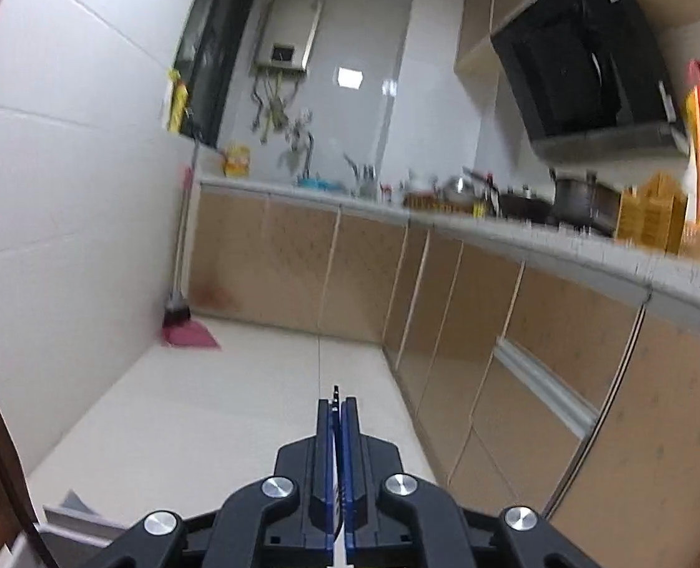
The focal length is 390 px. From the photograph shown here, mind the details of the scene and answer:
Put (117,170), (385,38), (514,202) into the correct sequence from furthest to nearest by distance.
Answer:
(385,38) > (514,202) > (117,170)

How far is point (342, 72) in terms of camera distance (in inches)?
90.05

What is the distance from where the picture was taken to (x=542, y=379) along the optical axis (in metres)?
0.674

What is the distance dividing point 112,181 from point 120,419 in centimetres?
75.6

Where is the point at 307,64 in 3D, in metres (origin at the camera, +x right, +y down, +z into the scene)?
(-0.269, -1.465, 2.255)

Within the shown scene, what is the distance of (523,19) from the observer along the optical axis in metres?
1.210

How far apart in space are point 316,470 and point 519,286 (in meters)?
0.872

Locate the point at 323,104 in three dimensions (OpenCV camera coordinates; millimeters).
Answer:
(-168, -1177, 2325)

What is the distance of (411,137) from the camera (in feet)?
6.932

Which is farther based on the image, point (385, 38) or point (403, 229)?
point (385, 38)

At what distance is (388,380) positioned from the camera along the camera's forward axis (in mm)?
1761

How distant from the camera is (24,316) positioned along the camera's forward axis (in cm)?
66.2

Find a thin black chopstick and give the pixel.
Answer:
(337, 392)

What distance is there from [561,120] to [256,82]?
1.873 meters

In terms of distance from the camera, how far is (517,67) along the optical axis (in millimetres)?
1423

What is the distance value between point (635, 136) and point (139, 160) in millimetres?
1694

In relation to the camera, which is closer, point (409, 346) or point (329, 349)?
point (409, 346)

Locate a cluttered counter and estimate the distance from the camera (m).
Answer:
[559, 238], 0.693 m

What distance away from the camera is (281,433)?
1199 mm
